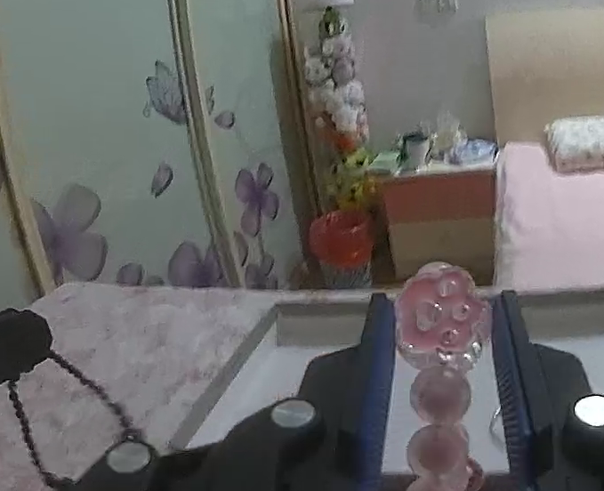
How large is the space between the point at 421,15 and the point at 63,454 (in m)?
2.204

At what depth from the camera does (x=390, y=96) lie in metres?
2.319

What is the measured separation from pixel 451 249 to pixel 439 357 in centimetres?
208.5

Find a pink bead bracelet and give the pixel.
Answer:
(437, 442)

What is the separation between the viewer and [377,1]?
2.188m

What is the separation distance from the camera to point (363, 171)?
7.356ft

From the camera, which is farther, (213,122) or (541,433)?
(213,122)

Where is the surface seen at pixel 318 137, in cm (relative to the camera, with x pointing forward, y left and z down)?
(238.6, -6.9, -47.3)

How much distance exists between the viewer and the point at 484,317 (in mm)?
118

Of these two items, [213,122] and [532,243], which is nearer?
[532,243]

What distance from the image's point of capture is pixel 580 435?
0.230ft

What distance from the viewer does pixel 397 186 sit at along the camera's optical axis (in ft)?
6.961

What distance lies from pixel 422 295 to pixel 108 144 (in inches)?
54.67

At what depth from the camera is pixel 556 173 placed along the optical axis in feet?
5.628

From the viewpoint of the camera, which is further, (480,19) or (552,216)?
(480,19)

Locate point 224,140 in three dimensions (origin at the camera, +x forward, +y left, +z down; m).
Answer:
(1.881, 0.277, -0.354)

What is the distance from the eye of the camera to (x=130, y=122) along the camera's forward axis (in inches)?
57.30

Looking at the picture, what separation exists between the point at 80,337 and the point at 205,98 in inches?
51.21
